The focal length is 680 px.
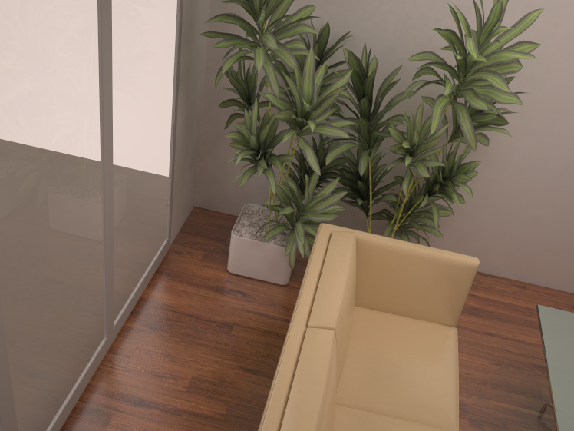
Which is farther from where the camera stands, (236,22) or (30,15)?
(236,22)

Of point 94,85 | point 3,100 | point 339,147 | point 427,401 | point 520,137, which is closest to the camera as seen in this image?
point 3,100

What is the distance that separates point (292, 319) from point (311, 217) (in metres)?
1.24

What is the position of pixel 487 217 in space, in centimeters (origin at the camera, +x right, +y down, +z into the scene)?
(136, 1, 471)

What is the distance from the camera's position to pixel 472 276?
3619mm

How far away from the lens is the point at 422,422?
3.13 meters

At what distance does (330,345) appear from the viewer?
2.84 m

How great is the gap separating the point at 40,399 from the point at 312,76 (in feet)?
6.76

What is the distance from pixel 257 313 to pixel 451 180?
1.40 metres

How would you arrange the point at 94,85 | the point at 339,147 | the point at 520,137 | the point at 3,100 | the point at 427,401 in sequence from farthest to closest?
the point at 520,137 → the point at 339,147 → the point at 427,401 → the point at 94,85 → the point at 3,100

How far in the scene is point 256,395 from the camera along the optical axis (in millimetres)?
3635

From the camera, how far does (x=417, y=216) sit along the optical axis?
451cm

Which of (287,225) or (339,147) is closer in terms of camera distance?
(339,147)

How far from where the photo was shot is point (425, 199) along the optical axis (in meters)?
3.94

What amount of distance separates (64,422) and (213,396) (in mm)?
782

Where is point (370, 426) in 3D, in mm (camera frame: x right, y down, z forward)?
(377, 958, 3048)

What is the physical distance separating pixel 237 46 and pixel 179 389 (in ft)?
6.36

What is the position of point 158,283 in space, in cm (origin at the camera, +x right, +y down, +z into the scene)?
(-83, 44, 430)

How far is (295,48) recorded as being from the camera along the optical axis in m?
3.84

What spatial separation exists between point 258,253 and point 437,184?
3.95 ft

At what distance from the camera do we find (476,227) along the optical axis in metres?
4.77

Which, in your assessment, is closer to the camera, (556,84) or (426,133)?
(426,133)

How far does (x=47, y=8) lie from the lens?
7.48 feet
